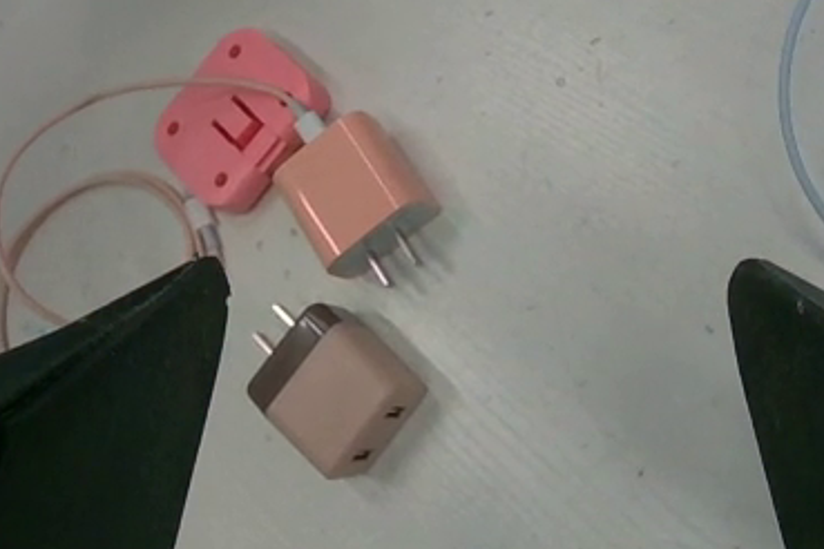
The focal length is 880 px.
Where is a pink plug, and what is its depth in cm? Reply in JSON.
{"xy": [233, 123], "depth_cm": 34.0}
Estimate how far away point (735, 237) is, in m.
0.27
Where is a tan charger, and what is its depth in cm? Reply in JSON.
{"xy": [338, 393], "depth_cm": 28.0}
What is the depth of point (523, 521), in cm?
27.4
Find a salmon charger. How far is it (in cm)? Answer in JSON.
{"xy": [356, 197], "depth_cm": 29.6}
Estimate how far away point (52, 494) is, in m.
0.09
